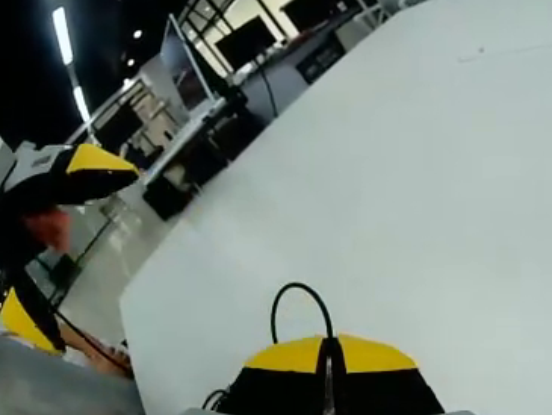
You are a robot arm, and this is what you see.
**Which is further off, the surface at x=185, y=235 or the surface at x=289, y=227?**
the surface at x=185, y=235

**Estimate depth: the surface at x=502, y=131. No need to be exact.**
218 mm

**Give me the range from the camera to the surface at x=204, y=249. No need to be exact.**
449 mm

